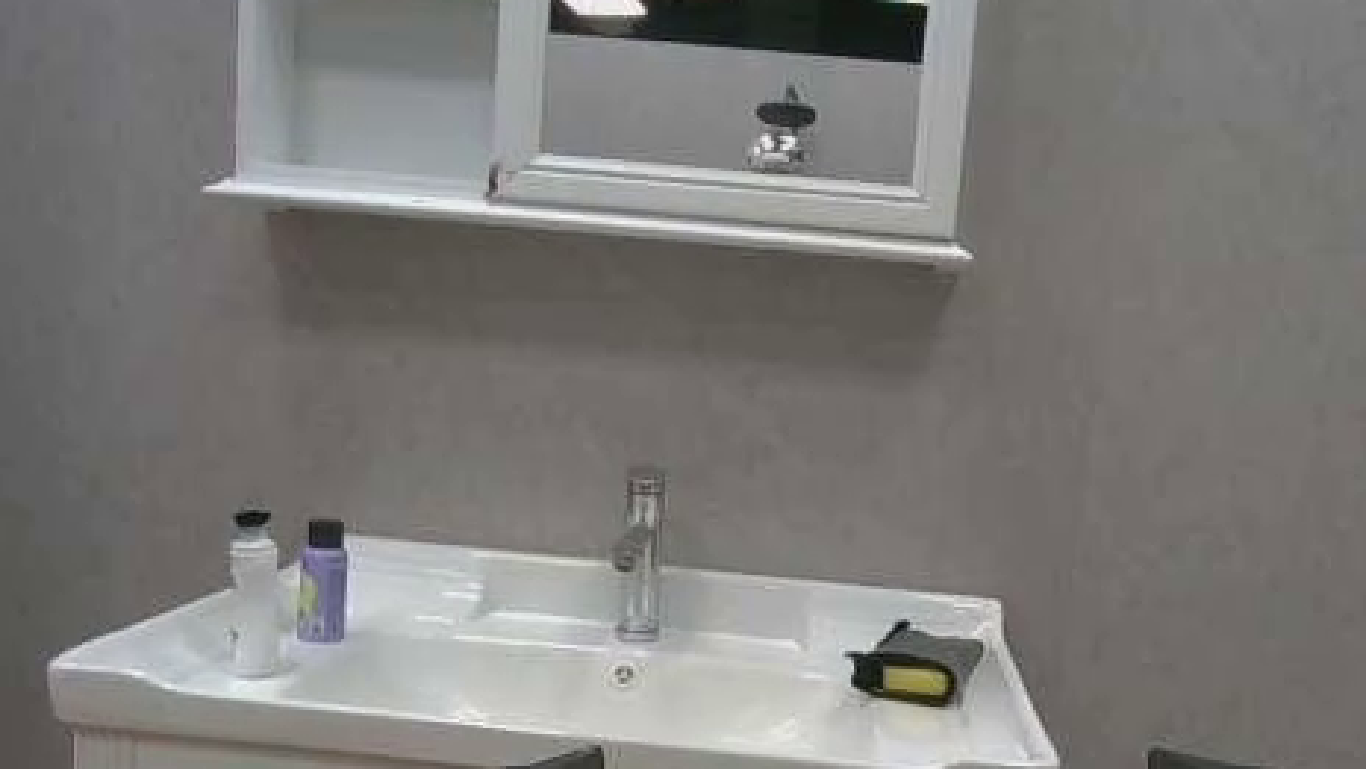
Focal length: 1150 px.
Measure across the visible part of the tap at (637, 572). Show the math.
True size ≈ 19.8 cm
Edge pixels: (636, 640), (640, 467)
Apparent size = √((640 - 636)² + (640 - 467)²) = 173 px
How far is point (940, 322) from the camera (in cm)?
131.1
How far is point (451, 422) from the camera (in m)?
1.342
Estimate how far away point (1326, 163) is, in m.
1.276
